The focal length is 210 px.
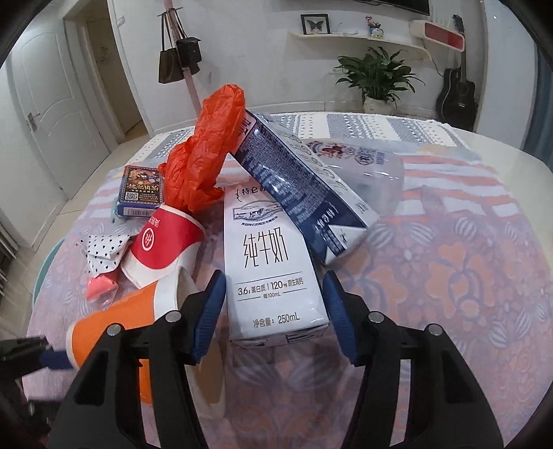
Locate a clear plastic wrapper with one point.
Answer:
(373, 172)

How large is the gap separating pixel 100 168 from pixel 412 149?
2.455 metres

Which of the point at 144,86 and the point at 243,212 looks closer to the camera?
the point at 243,212

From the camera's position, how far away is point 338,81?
1120 millimetres

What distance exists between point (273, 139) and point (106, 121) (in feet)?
9.175

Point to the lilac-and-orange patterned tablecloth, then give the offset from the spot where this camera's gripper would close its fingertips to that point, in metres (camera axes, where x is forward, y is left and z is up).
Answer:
[449,276], offset (0.000, -0.142, -0.006)

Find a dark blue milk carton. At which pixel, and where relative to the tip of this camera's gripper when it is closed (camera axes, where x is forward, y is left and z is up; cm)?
(304, 193), offset (0.1, -1.6, 5.6)

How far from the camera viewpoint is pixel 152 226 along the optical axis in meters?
0.161

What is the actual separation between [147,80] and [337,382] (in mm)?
2052

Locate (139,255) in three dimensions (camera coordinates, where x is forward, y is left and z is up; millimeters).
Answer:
(161, 122, -27)

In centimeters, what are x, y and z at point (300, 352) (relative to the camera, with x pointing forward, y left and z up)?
(12.0, -1.6, -8.3)

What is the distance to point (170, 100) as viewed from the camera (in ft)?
4.589

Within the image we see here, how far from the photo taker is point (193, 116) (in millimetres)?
1520

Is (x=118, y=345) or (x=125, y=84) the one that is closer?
(x=118, y=345)

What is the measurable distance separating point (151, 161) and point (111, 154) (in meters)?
2.282

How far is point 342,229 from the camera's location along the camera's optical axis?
0.120m

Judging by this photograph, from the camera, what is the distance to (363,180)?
6.64 inches

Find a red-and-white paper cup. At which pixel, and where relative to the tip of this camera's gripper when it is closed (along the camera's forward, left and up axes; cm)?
[162,248], offset (2.3, 9.2, 1.7)

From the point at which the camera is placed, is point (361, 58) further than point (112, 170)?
Yes

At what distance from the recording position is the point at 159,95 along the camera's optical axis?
134.9 cm

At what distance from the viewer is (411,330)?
0.065 metres
